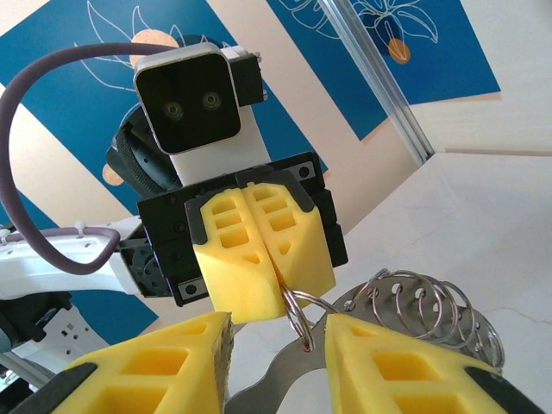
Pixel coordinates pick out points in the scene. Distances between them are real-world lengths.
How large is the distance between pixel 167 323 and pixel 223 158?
2.330ft

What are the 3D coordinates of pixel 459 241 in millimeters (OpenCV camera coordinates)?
(310, 57, 564)

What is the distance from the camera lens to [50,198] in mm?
683

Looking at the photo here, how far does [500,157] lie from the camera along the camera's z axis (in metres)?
0.67

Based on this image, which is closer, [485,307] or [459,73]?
[485,307]

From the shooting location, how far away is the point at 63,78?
0.65 meters

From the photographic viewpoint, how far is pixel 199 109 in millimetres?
163

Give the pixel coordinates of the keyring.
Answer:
[299, 313]

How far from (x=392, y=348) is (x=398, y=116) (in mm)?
864

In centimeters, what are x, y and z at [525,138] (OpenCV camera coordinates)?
(46.4, -12.7, 62.0)

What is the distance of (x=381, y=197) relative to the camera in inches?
35.23

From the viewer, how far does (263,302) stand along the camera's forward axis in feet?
0.36

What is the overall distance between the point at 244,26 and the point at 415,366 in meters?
0.79

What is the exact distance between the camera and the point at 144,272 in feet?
0.94

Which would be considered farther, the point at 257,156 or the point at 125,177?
the point at 125,177

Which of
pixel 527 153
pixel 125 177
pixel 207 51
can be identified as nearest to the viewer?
pixel 207 51

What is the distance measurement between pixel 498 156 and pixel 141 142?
698mm

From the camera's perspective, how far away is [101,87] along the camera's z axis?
67.2cm
